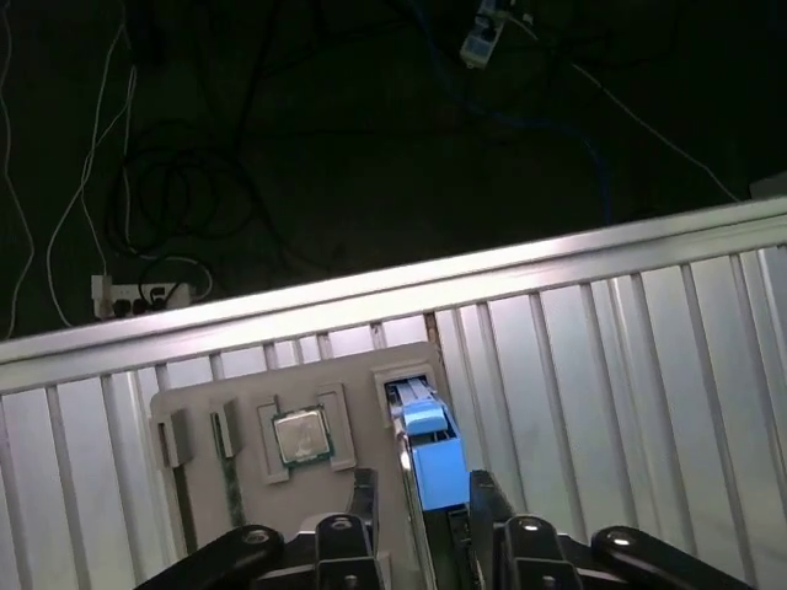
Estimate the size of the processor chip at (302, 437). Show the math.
Actual span ~ 3.7 cm
Opposite edges: (296, 410), (309, 463)
Span in the image = sqrt((309 - 296)**2 + (463 - 410)**2) = 55 px
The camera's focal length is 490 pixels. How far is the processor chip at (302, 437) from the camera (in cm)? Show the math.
Distance from the camera = focal length * actual span / span in the image = 490 * 3.7 / 55 = 33.0 cm
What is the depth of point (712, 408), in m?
0.361
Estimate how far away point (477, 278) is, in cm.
35.9
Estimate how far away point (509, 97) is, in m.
1.209
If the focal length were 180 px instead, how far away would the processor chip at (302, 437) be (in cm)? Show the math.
Distance from the camera = focal length * actual span / span in the image = 180 * 3.7 / 55 = 12.1 cm
